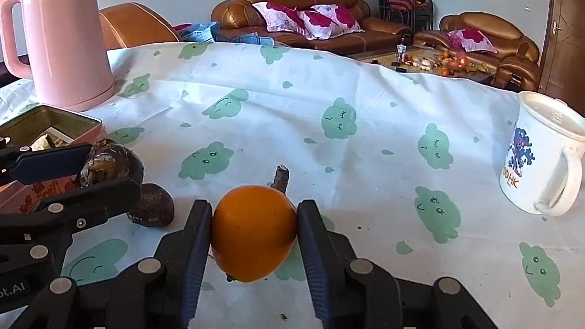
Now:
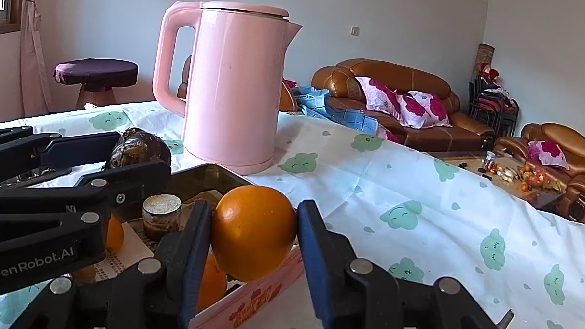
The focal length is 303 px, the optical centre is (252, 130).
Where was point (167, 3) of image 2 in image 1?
out of view
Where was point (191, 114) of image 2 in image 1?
[34, 74]
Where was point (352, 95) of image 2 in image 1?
[252, 22]
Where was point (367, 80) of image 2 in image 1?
[264, 4]
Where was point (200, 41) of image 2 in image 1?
[24, 11]
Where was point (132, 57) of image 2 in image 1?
hidden
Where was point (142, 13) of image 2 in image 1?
hidden
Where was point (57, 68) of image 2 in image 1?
out of view
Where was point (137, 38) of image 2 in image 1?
hidden
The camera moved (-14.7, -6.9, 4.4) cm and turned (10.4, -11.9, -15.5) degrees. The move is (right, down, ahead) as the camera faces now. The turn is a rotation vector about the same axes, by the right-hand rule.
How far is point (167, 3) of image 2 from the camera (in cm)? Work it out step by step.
Match in image 1: out of view, so can't triangulate
Estimated depth: about 220.9 cm
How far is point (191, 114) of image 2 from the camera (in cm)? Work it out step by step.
Match in image 1: (34, 74)
Lens distortion: too large to triangulate
Estimated depth: about 42.1 cm
